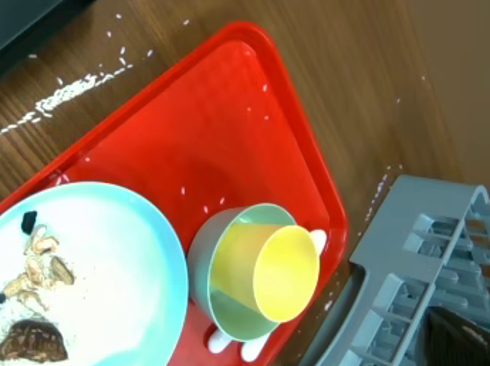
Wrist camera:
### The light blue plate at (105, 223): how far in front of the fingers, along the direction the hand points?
Around 218 millimetres.

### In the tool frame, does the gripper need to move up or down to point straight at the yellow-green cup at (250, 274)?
Down.

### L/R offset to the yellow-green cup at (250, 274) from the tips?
40 millimetres to the right.

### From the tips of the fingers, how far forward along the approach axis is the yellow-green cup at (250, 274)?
Around 195 millimetres.

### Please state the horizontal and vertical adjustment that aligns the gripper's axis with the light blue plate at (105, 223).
67 millimetres to the left, 116 millimetres down.

